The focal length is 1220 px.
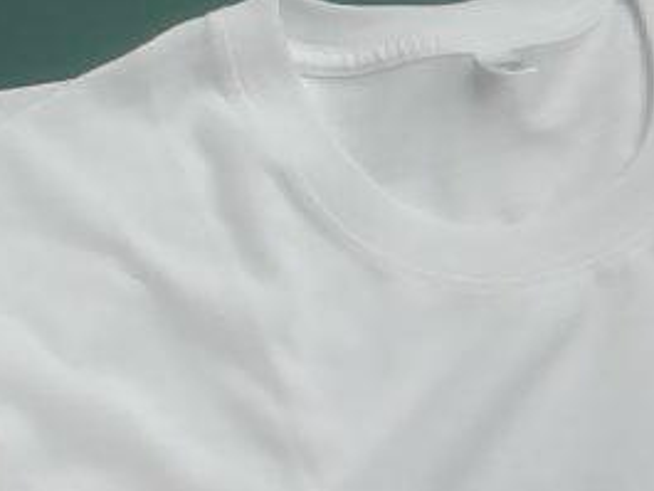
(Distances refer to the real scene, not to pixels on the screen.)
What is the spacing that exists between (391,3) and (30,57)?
0.133 metres

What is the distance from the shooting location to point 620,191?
1.438 feet

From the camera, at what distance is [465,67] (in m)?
0.443

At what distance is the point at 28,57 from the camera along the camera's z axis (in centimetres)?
39.8

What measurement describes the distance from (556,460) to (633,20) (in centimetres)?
17.6

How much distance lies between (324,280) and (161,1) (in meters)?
0.116

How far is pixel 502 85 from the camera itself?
445 mm

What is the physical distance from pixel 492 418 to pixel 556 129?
4.42 inches

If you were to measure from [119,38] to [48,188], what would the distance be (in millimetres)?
65

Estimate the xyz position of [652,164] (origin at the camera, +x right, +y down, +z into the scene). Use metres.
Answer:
(0.110, -0.028, 0.447)

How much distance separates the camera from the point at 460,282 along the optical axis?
40.5 cm

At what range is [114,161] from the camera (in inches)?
15.31

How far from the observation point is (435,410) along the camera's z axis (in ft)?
1.251

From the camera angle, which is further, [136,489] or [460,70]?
[460,70]

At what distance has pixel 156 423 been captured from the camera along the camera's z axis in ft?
1.158

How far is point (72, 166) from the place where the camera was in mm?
384

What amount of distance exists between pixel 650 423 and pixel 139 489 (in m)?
0.164

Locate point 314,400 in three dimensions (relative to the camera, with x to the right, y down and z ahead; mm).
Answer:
(-4, 47, 371)

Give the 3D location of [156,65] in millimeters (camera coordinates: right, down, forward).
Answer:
(-57, -61, 410)
